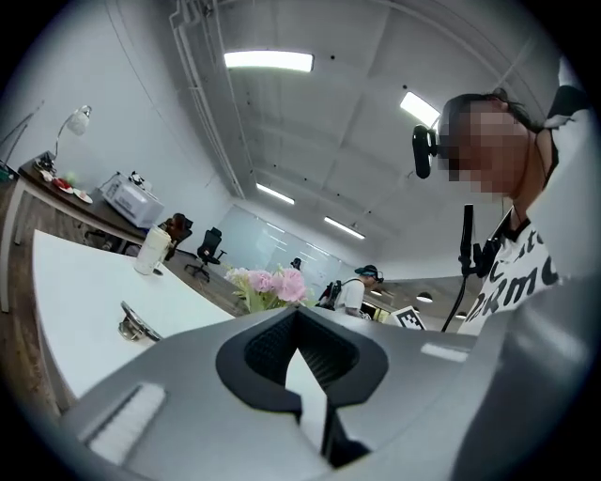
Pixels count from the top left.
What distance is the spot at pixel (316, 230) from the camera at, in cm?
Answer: 496.2 cm
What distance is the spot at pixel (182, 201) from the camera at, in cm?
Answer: 287.3 cm
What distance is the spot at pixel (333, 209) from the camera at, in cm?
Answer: 445.9 cm
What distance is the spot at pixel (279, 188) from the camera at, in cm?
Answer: 478.5 cm
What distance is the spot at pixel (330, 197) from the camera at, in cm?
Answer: 407.7 cm
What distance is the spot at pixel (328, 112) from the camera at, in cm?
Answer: 201.5 cm
